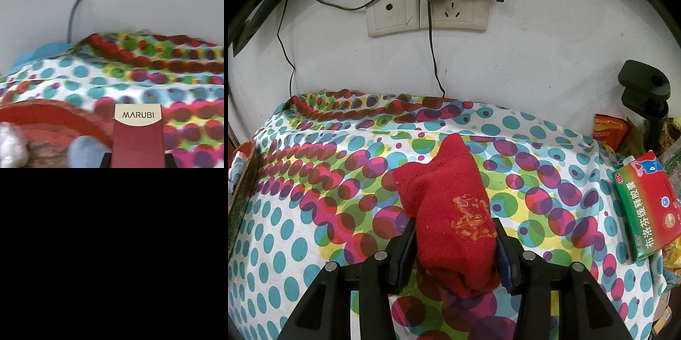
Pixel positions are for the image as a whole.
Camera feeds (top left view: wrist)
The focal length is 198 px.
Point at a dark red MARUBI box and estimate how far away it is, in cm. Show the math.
Position in the image: (137, 154)
Edge pixels: (112, 157), (164, 156)
Span in pixels = √((164 - 112)² + (157 - 156)²) = 52 px
Real span ≈ 2.7 cm
Depth = focal length × real span / span in pixels = 198 × 2.7 / 52 = 10.3 cm
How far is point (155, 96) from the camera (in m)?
0.26
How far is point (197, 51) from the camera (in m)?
0.32
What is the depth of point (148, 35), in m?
0.33
